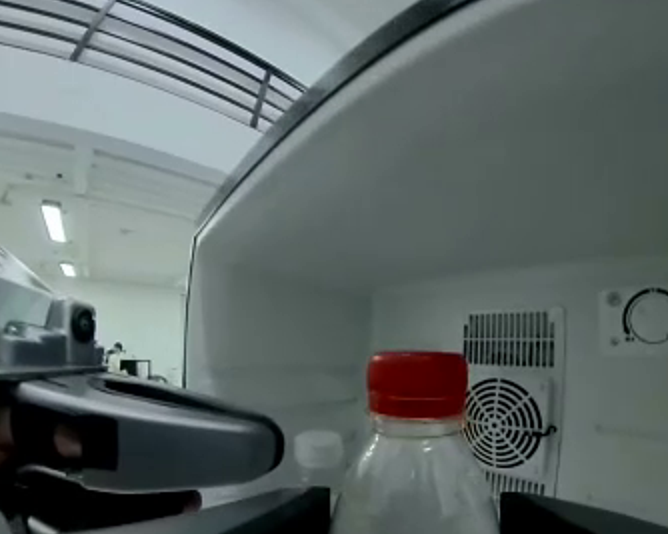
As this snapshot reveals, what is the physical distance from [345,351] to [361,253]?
0.140 meters

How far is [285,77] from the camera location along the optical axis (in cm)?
306.0

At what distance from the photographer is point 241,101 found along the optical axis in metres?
2.776

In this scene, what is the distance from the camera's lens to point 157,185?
306.2cm

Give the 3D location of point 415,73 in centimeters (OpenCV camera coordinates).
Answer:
(2.2, -6.2, 9.1)

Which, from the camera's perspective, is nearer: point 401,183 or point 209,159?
point 401,183

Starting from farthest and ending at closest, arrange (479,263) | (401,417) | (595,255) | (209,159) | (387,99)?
(209,159), (479,263), (595,255), (387,99), (401,417)

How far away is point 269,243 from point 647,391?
30.3cm

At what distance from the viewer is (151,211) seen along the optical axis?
3.625 m

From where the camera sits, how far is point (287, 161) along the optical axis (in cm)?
14.9

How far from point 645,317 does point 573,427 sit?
0.103 metres

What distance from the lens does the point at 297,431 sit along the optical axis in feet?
0.928

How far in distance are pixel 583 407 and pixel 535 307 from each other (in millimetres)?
93

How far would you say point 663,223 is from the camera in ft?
0.366

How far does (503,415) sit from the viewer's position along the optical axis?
205 mm

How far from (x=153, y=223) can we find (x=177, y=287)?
12.656ft

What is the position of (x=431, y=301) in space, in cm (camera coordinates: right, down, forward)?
(10.0, 3.3, 30.5)

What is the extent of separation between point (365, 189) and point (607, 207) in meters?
0.126

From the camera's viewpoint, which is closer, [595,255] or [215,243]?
[595,255]

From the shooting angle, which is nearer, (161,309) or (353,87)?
(353,87)

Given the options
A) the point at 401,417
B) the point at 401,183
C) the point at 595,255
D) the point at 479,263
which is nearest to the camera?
the point at 401,417

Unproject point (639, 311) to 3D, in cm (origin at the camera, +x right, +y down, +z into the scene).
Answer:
(21.5, 1.9, 14.9)

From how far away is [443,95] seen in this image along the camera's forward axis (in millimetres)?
93
